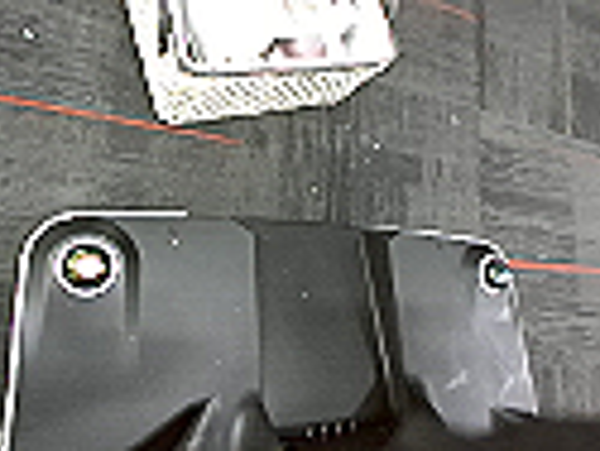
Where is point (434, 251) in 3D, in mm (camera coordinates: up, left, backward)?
(-37, -186, -609)

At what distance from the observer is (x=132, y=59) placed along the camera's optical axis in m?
0.711

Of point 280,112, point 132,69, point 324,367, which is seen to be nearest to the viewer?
point 324,367

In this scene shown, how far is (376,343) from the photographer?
22.33 inches

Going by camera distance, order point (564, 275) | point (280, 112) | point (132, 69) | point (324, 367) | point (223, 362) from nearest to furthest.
point (223, 362) → point (324, 367) → point (132, 69) → point (280, 112) → point (564, 275)

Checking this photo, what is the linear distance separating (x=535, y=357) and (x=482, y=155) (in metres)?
0.520

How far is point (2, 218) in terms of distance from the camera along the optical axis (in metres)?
0.587

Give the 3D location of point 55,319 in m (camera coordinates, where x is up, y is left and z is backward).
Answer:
(-0.086, 0.225, -0.378)

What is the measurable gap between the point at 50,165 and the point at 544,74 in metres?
1.302

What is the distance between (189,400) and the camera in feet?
1.345

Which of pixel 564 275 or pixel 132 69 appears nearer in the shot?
pixel 132 69

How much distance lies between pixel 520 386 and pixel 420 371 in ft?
0.613

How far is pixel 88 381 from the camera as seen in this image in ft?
1.235

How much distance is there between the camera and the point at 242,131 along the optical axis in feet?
2.609

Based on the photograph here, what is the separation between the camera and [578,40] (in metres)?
1.389

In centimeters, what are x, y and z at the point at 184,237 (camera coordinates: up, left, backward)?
(-1.3, 12.2, -44.7)

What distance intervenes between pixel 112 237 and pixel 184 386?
163 mm

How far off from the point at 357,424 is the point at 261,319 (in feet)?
0.579

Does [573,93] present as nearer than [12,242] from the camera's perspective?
No

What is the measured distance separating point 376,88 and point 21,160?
2.332ft

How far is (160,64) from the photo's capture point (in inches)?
25.07

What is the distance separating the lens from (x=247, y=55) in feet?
2.248

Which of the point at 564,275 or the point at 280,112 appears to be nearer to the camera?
the point at 280,112
